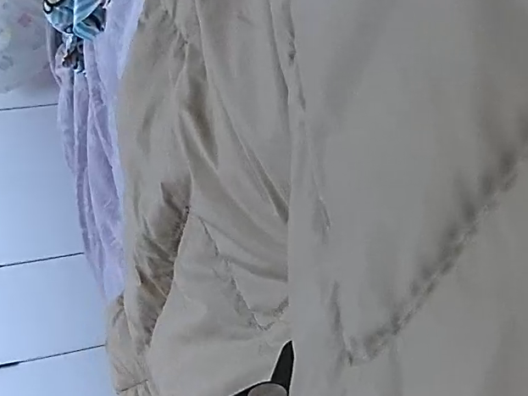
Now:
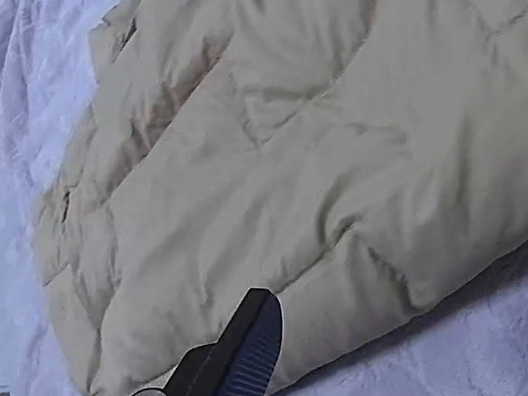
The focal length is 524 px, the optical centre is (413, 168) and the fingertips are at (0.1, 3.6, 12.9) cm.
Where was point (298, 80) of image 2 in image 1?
[271, 258]
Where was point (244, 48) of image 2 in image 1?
[205, 205]
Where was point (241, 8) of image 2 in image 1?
[190, 144]
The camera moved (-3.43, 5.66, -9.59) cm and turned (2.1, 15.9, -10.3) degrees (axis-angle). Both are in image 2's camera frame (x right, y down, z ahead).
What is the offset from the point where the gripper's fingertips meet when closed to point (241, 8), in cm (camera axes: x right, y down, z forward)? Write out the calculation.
Same point in image 1: (190, 144)
Lens distortion: significant, but it mostly cancels in the depth
Corrected for the turn = (190, 144) rotated by (-2.1, -15.9, 10.3) degrees = (-1, 100)
Parallax in x = -1 - 241 = -242 px
Pixels from centre = -1 - 413 = -414 px
Depth = (focal length × move right - pixels from centre × move ahead) / parallax = (524 × (-3.43) - (-414) × (-9.59)) / (-242) = (-1797.32 - 3970.26) / (-242) = -5767.58 / (-242) = 23.8 cm
Right of the camera ≈ -8.4 cm
Down from the camera ≈ -7.8 cm
Offset = (right, down, depth) - fingertips = (-8.4, -7.8, 23.8) - (0.1, 3.6, 12.9) = (-8.5, -11.4, 10.9) cm
Between the fingers? no
